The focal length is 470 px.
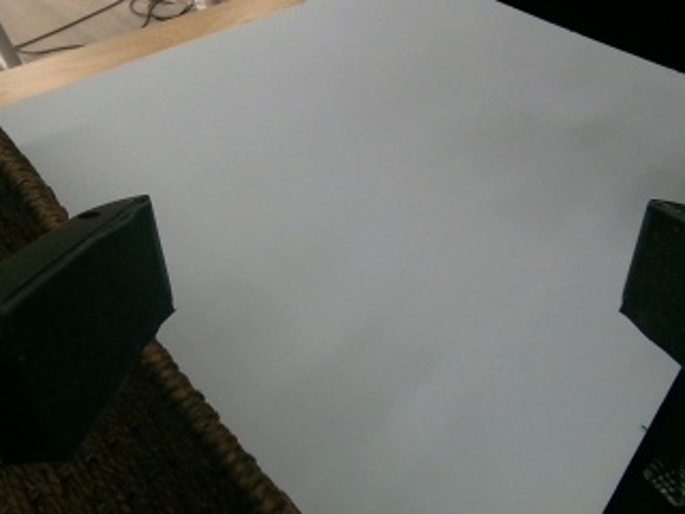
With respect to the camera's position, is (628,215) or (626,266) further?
(628,215)

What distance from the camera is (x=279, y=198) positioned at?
1.090 feet

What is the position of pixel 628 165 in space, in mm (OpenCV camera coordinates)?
(234, -75, 365)

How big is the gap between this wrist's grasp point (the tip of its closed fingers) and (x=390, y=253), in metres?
0.195

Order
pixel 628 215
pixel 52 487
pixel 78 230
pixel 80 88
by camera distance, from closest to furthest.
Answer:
pixel 78 230 < pixel 52 487 < pixel 628 215 < pixel 80 88

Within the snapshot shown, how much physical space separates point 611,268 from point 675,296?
0.822 ft

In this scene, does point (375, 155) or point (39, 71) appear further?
point (39, 71)

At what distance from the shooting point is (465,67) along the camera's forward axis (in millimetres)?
460

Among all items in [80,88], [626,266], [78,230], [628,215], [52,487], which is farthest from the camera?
[80,88]

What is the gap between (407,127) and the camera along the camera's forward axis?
0.391 metres

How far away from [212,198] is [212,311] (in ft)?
0.315

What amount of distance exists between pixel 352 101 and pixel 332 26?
0.492 ft

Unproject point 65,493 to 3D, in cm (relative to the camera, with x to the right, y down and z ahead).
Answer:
(-11.9, 10.2, 20.6)

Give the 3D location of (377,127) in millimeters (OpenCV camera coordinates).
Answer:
(30, -109, 390)

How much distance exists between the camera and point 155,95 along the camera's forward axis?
413 mm

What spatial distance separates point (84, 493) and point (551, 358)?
237 mm

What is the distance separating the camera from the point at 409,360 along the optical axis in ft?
0.826

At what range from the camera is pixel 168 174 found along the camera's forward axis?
34.6 cm

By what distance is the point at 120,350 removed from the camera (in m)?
0.076

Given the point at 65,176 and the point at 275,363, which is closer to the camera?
the point at 275,363

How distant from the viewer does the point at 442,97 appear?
1.389ft

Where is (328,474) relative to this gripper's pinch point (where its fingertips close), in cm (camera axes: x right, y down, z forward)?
(-1.7, 10.5, 10.7)

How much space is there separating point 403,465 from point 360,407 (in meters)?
0.034

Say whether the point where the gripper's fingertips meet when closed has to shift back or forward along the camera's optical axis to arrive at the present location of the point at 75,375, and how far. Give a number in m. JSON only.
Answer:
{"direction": "back", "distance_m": 0.041}

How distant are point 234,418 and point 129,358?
0.540 ft

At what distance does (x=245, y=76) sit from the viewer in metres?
0.437

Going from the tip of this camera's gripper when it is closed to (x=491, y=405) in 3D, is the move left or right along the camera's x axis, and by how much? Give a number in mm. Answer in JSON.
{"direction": "right", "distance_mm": 66}
